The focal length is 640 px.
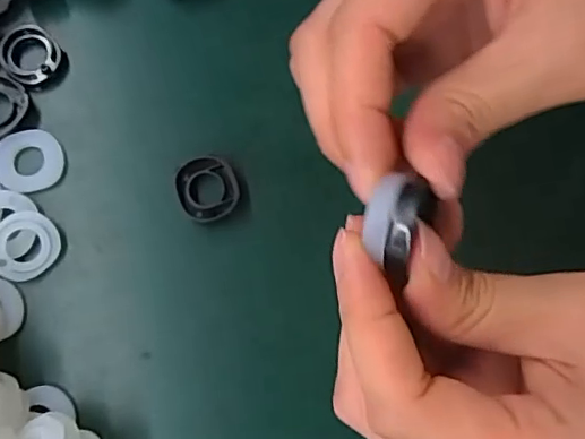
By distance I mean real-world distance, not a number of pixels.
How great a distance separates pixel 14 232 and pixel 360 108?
0.518 ft

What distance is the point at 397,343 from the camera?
139mm

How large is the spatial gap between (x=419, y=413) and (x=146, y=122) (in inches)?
6.98

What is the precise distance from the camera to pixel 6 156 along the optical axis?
0.834 feet

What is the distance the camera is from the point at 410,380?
0.14 m

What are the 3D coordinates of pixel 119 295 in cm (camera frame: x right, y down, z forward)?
(-6.9, 3.0, 25.4)

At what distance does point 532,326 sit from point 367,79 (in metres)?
0.07

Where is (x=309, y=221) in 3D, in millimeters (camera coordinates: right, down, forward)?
(7, 1, 261)

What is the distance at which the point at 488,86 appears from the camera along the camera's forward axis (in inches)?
6.13

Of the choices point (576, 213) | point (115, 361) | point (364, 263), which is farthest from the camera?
point (115, 361)

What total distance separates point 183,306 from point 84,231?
0.165 feet

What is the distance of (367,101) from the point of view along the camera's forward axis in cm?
14.7

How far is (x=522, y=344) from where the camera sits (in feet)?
0.51

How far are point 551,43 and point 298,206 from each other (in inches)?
5.10

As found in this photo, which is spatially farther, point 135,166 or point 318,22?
point 135,166

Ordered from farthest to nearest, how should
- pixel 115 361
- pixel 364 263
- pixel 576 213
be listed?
pixel 115 361 → pixel 576 213 → pixel 364 263

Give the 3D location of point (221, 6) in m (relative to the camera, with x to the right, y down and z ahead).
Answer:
(-0.031, -0.092, 0.276)

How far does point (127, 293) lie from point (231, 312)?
42 millimetres

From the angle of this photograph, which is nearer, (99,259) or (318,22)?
(318,22)

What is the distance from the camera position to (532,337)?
0.505ft

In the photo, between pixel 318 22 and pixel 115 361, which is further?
pixel 115 361

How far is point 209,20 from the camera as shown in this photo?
0.28 meters

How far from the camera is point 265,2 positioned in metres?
0.28
